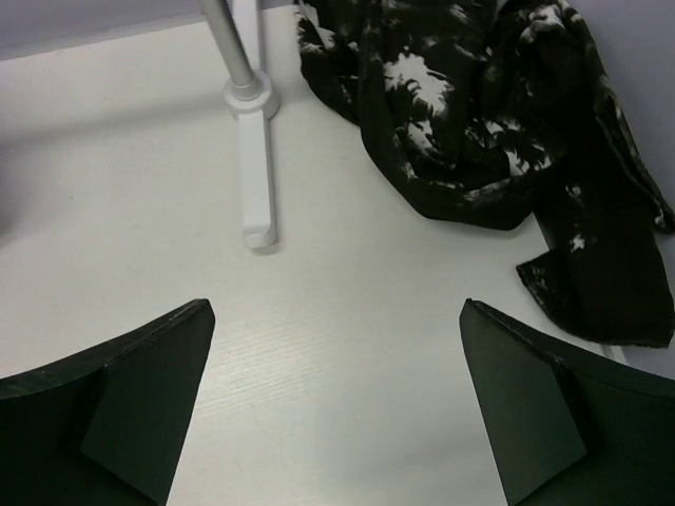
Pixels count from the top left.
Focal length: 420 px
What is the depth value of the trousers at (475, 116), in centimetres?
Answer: 42.8 cm
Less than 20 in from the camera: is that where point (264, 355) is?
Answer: yep
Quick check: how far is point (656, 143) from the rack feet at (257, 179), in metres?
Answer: 0.359 m
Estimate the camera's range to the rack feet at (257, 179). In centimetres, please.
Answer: 42.9 cm
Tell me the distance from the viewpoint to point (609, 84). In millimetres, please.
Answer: 343 mm
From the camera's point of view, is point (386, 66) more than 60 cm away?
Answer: nope
